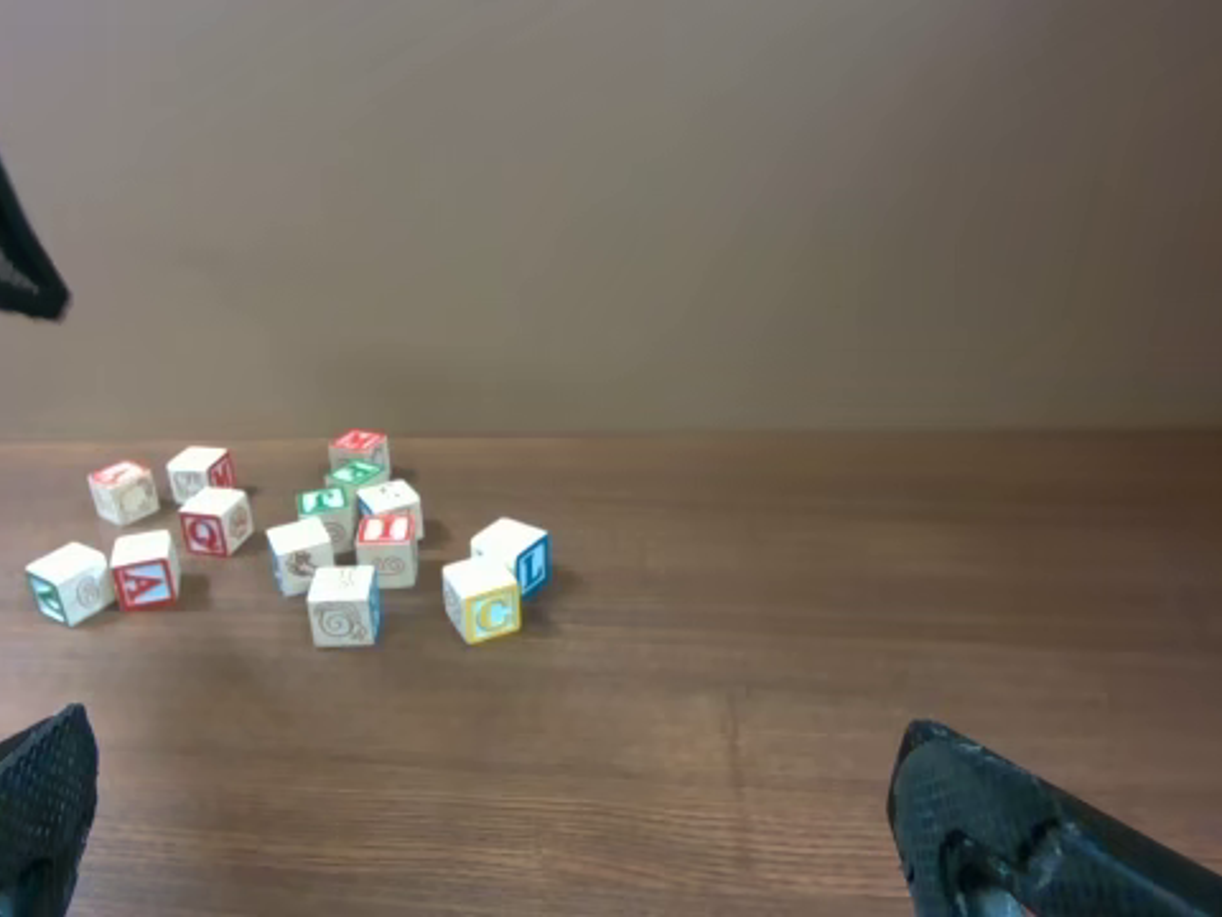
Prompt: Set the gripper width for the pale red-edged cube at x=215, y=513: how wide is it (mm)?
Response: 41

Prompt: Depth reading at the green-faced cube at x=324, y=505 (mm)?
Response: 484

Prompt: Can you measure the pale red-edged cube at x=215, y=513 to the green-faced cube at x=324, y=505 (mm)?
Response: 66

